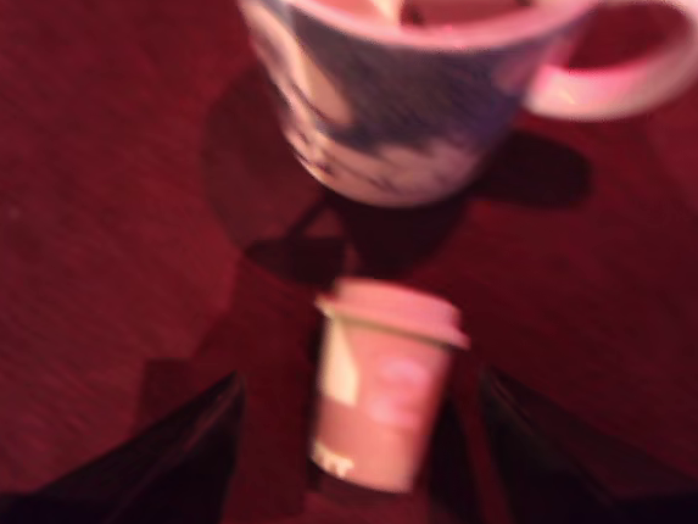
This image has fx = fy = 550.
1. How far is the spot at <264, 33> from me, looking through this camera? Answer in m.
0.113
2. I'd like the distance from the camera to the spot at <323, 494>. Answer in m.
0.143
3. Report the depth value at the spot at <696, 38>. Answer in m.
0.121
